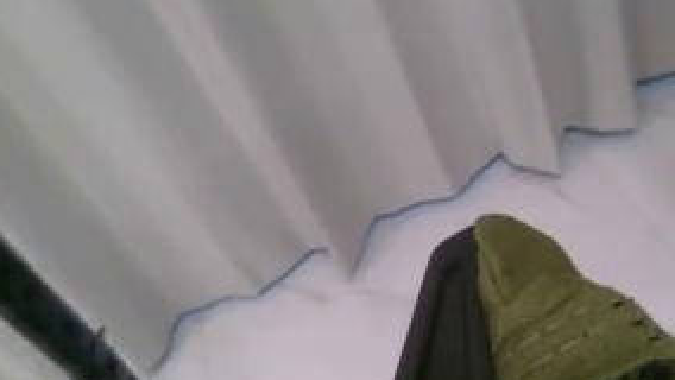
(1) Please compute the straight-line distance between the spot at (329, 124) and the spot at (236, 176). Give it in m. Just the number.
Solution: 0.18
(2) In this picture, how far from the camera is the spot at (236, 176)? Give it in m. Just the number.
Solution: 1.34
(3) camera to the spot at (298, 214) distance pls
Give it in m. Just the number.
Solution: 1.37
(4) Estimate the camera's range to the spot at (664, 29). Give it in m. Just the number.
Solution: 1.40
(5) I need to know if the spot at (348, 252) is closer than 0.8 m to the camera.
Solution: No
